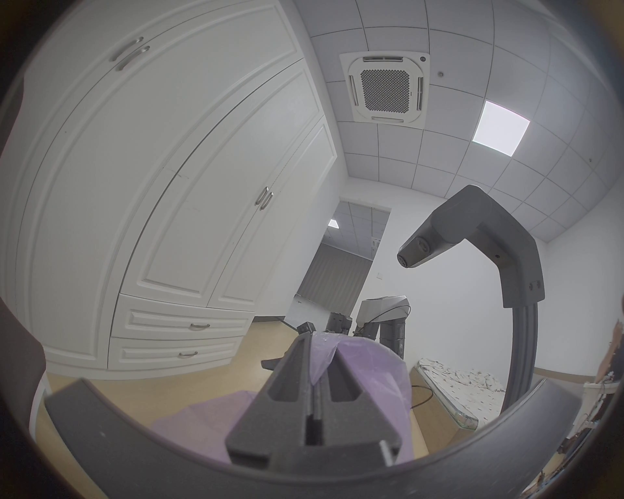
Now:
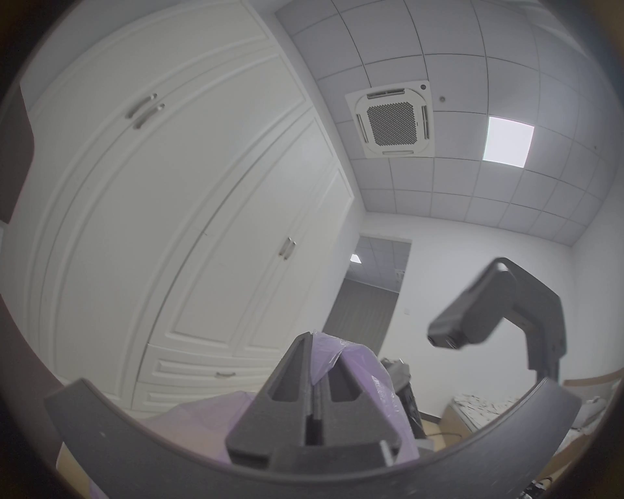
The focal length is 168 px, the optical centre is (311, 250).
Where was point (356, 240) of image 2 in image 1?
[336, 203]
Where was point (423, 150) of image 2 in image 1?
[413, 121]
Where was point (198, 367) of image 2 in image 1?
[171, 318]
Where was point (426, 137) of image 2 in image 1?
[418, 109]
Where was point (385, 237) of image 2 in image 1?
[364, 203]
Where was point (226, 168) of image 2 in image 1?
[205, 109]
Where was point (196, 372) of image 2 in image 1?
[170, 323]
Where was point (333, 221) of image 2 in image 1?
[313, 176]
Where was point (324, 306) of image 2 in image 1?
[300, 266]
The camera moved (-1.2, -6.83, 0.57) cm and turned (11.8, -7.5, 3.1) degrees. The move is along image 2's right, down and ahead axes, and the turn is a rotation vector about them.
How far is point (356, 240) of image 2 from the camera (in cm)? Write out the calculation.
Match in image 1: (336, 203)
Lens distortion: small
Without the rotation = (336, 203) rotated by (-11.8, 7.5, -3.1) degrees = (356, 236)
Parallax in y = 236 − 240 = -4 px, too small to triangulate
Estimated depth ≈ 297.8 cm
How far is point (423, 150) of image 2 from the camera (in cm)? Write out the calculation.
Match in image 1: (413, 121)
Lens distortion: too large to triangulate
Estimated depth ≈ 154.5 cm
